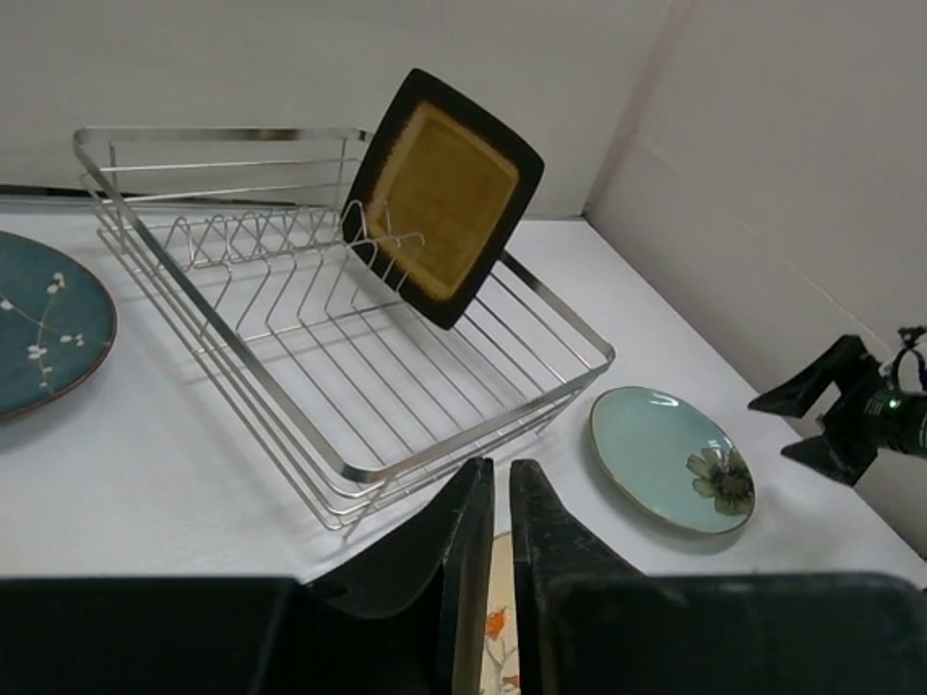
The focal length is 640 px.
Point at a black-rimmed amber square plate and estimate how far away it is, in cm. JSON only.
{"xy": [448, 177], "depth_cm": 62.0}
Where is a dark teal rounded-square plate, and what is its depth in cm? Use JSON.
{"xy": [56, 307], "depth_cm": 48.8}
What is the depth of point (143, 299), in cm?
55.0
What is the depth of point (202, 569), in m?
0.412
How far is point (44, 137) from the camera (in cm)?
57.6
